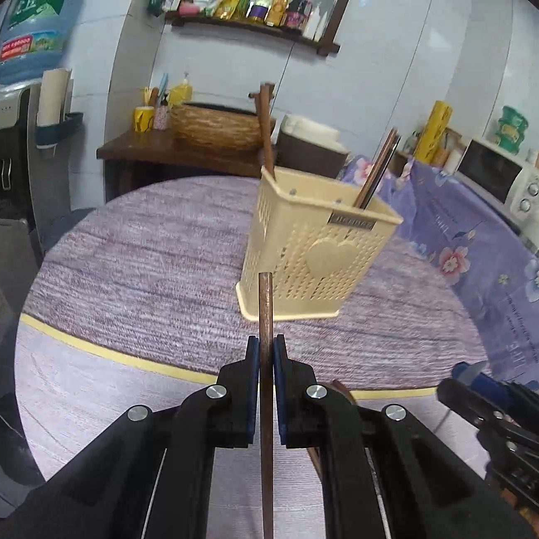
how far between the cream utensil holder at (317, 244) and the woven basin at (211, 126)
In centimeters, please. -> 64.8 centimetres
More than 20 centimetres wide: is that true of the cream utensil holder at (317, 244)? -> no
